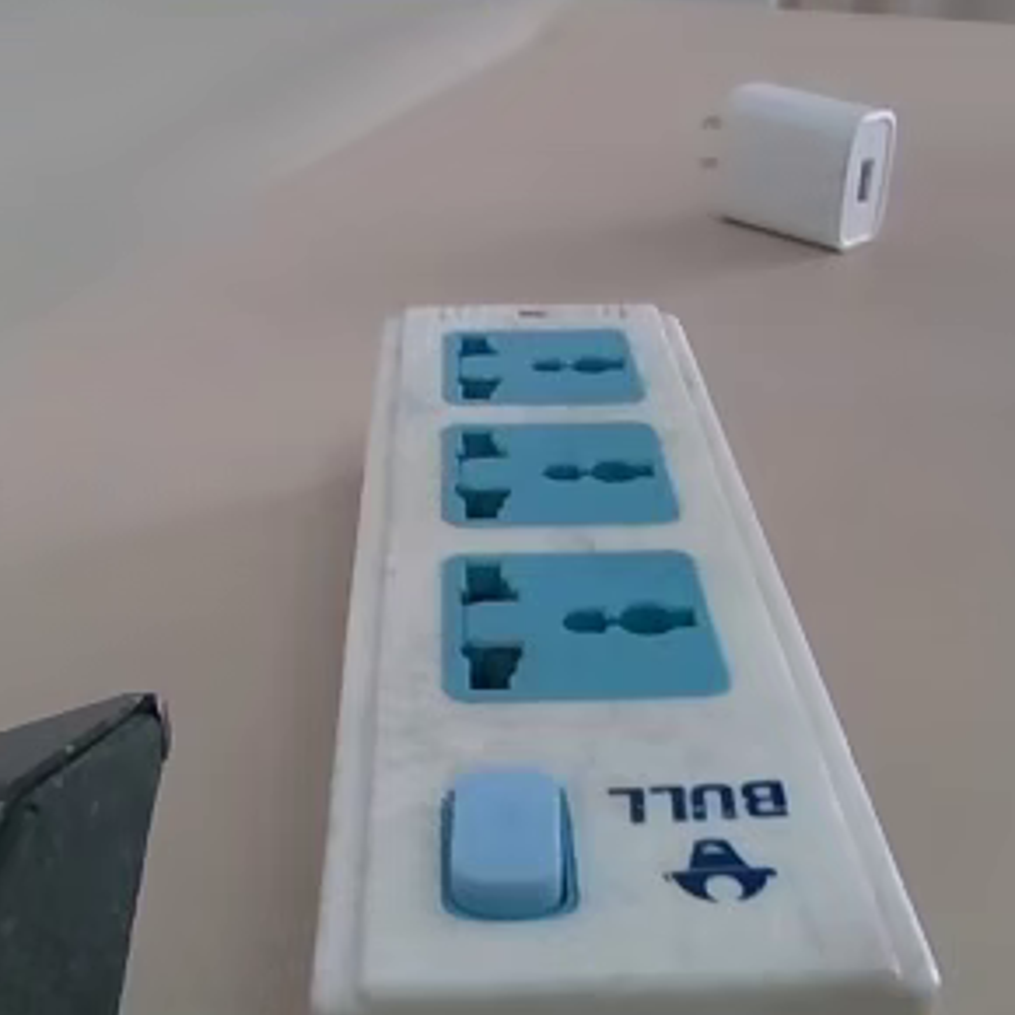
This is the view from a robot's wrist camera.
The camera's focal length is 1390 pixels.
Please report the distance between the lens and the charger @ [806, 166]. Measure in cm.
37.9 cm

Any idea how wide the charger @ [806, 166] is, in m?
0.050 m

